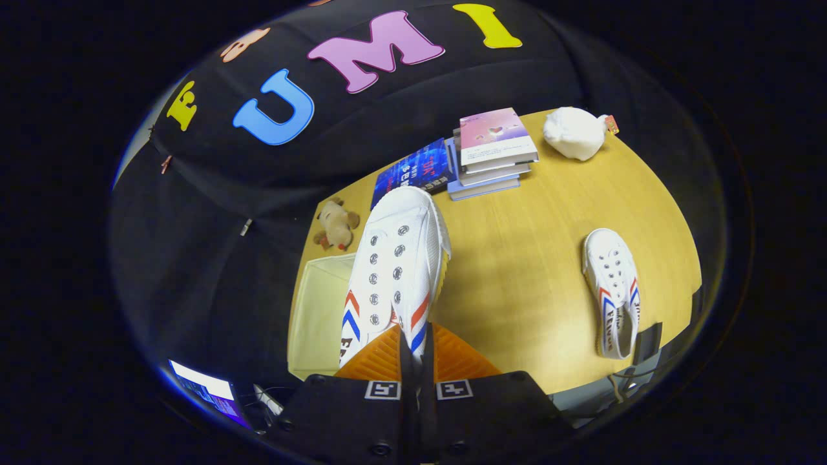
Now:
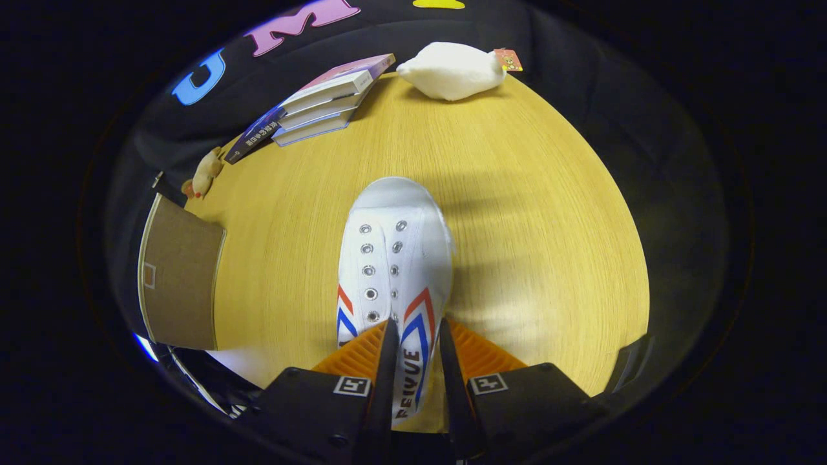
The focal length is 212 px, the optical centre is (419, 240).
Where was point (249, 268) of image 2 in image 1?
[492, 305]
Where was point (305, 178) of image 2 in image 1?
[516, 230]
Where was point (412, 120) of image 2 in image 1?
[569, 180]
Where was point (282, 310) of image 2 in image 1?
[545, 325]
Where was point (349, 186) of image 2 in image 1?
[563, 235]
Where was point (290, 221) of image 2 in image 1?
[526, 264]
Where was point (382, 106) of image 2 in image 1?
[534, 165]
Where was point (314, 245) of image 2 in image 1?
[558, 276]
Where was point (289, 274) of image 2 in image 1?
[545, 299]
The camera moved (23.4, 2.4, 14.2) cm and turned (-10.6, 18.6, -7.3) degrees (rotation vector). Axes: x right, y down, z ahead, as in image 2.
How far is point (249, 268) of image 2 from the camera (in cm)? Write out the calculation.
In image 1: (492, 305)
Lens distortion: too large to triangulate
Estimated depth ≈ 22.5 cm
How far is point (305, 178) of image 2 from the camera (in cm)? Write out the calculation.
In image 1: (516, 230)
Lens distortion: too large to triangulate
Estimated depth ≈ 27.1 cm
